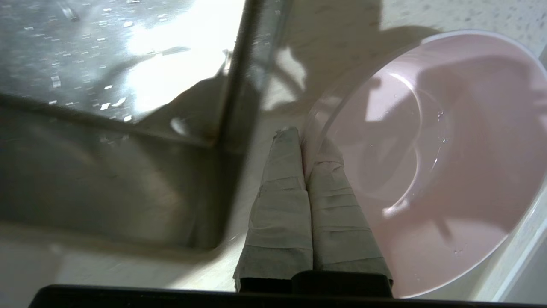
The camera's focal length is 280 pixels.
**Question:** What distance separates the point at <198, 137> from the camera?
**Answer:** about 367 mm

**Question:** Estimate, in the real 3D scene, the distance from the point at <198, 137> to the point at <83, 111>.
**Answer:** about 145 mm

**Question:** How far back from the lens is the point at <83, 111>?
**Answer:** about 342 mm

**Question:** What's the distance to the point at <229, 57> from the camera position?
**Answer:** about 348 mm

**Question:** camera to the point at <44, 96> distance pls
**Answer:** about 334 mm

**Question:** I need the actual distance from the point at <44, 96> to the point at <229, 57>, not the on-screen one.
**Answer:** about 232 mm

